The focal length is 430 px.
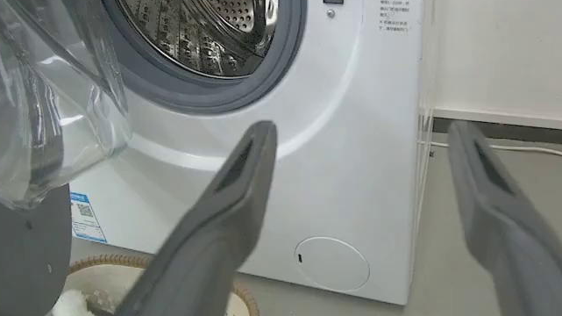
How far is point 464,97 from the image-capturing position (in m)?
0.968

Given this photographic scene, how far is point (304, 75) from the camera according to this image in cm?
50.1

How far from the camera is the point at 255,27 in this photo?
888 millimetres

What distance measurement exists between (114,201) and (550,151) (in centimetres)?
90.9

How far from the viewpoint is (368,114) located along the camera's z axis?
0.475 metres

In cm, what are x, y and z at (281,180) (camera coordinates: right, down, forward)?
(0.3, 2.8, 58.1)

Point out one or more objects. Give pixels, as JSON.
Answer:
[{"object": "clear glass bowl", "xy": [11, 52]}]

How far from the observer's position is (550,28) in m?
0.806

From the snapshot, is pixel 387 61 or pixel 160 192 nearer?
pixel 387 61

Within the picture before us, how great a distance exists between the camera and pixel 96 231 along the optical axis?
2.701ft

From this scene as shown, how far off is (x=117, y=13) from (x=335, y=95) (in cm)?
34.8

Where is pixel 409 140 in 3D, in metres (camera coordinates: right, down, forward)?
(0.145, -0.020, 0.473)

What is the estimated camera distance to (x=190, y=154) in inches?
25.27

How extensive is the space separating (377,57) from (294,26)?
0.102m

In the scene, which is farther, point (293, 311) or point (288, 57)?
point (293, 311)

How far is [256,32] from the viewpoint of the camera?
2.937 ft

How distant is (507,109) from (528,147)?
0.353ft

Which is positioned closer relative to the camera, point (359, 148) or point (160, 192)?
point (359, 148)
